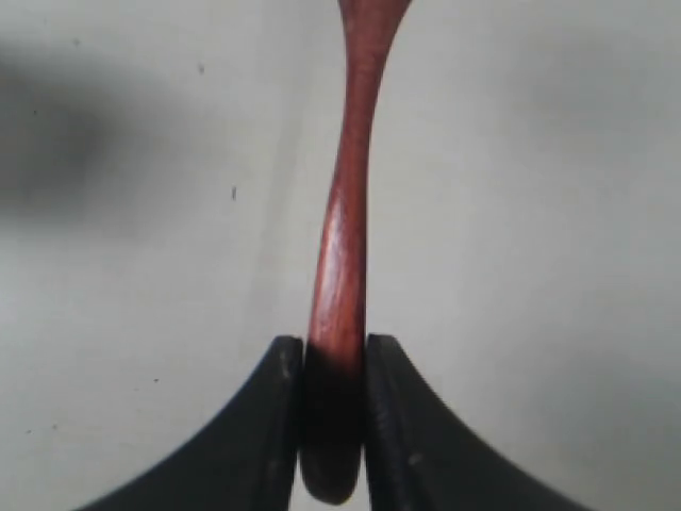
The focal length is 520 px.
please estimate depth for the surface at (558, 339)
Report lengths in inches. No need to be exact. 9
please estimate depth for the surface at (504, 448)
Report lengths in inches. No need to be exact. 9
please estimate depth for the surface at (647, 433)
Report lengths in inches. No need to be exact. 9
please estimate depth for the surface at (151, 264)
Report lengths in inches. No need to be exact. 8
please estimate depth for the surface at (253, 389)
Report lengths in inches. No need to be exact. 4
please estimate depth for the surface at (325, 262)
Report lengths in inches. No need to be exact. 4
Next, the distance between the surface at (504, 448) and the surface at (647, 433). Report lengths in inches. No need to be exact. 3
How far apart are the surface at (558, 339) and the surface at (325, 262) in real space, point to point (inches)? No need to be exact. 6
